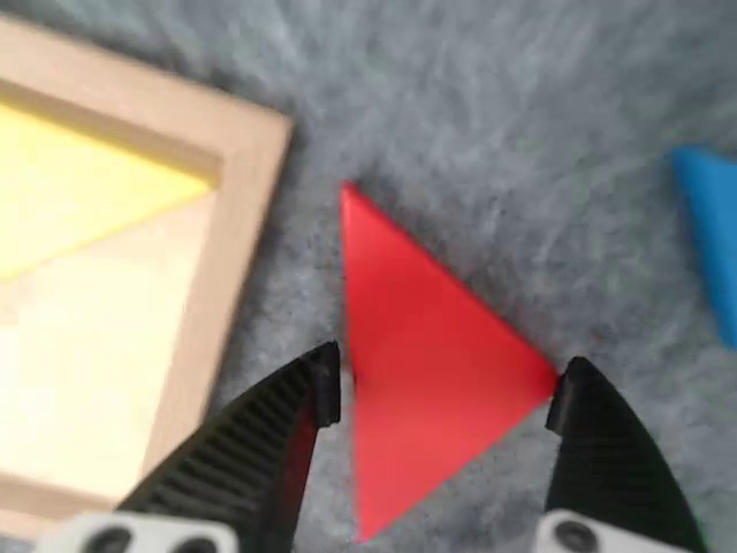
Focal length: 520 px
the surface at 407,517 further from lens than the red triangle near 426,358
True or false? true
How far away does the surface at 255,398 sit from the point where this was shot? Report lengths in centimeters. 10.0 cm
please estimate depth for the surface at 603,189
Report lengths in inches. 4.2 in
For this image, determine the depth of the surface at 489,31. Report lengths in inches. 3.8 in
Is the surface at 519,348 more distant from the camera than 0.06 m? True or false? true
